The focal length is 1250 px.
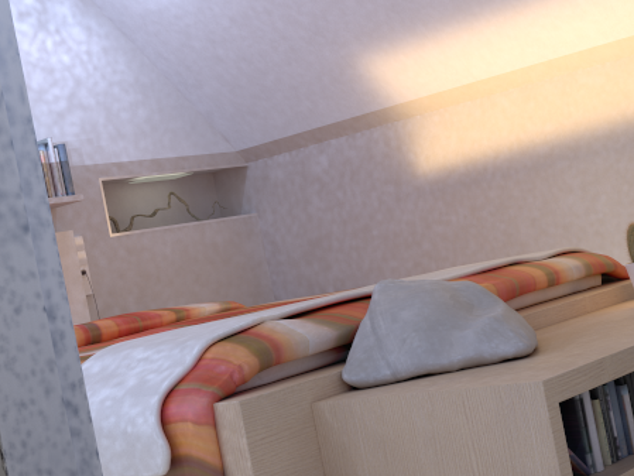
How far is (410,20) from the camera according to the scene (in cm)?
572

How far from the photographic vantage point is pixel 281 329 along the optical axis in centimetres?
303

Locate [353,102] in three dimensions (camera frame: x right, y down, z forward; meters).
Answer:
(0.19, -0.68, 6.32)

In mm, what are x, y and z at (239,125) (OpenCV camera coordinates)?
(-416, -610, 6827)

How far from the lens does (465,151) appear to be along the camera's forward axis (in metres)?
6.04

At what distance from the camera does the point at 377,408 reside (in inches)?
108

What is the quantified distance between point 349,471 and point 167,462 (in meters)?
0.41

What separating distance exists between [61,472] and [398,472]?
5.48 feet

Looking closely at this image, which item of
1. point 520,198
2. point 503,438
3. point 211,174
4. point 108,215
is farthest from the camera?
point 211,174

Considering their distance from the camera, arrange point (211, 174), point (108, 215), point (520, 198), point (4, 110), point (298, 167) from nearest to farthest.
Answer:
point (4, 110), point (520, 198), point (108, 215), point (298, 167), point (211, 174)

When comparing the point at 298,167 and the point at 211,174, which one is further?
the point at 211,174

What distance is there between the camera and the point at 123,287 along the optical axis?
6.34 metres

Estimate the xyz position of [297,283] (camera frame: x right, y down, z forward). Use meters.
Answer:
(-0.11, 0.25, 6.93)

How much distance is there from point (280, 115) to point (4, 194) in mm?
5527

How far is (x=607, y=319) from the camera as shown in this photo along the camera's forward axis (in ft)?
11.3

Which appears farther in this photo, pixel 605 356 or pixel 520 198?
pixel 520 198

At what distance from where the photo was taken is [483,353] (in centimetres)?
289

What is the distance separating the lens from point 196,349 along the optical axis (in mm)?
2937

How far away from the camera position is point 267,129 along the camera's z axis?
6.76m

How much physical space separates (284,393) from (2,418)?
69.0 inches

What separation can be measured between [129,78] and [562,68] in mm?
2293

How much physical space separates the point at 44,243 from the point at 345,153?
544 cm
